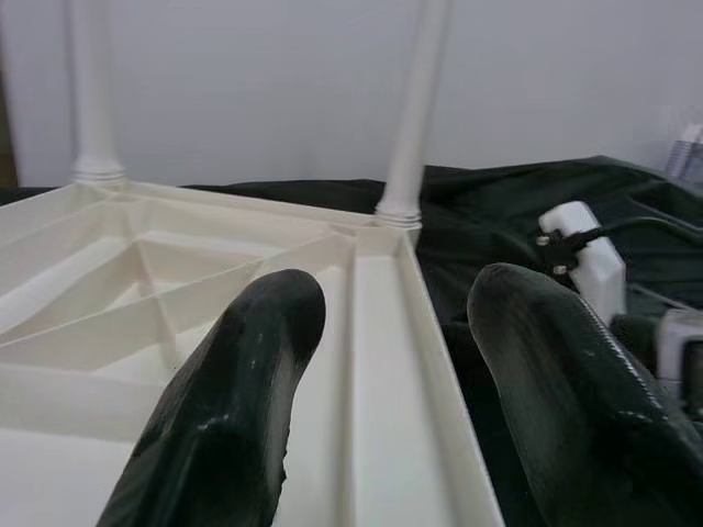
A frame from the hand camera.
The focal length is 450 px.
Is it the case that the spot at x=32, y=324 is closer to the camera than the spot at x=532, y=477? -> No
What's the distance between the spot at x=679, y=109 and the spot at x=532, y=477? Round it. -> Around 1.02 m.
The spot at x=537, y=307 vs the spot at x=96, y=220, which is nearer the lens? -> The spot at x=537, y=307, by the look of it.
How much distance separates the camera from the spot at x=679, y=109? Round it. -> The camera is 0.84 m from the spot at x=679, y=109.
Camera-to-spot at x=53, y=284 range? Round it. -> Roughly 0.28 m.
